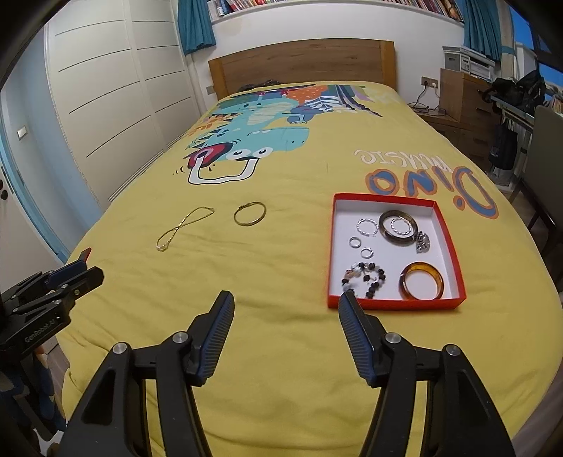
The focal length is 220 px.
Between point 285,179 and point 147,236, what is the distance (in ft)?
1.228

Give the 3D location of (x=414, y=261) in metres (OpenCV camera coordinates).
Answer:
(0.206, 0.035, 0.303)

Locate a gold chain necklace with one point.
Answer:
(179,227)

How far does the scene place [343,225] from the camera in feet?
1.231

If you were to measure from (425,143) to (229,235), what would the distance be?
0.709 m

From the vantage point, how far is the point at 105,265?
429 mm

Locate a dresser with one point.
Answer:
(465, 102)

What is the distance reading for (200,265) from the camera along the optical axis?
373 mm

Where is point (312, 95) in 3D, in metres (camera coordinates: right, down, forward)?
(0.165, -0.914, 1.151)

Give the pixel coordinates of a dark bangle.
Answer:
[398, 225]

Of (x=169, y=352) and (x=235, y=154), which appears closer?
(x=169, y=352)

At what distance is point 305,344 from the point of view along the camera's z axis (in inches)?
9.77

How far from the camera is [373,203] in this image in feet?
1.226

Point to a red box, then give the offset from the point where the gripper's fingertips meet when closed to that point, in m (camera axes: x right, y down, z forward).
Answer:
(331,253), offset (0.071, -0.015, 0.209)

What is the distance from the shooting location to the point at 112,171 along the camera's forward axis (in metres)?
0.931

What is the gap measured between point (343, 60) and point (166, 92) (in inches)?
56.17

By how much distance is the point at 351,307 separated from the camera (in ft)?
0.321

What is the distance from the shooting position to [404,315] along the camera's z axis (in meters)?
0.244

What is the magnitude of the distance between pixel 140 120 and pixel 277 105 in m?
0.945

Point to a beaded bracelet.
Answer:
[364, 278]

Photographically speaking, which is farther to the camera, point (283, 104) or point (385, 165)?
point (283, 104)

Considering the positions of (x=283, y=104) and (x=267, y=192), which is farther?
(x=283, y=104)

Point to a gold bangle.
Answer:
[250,213]
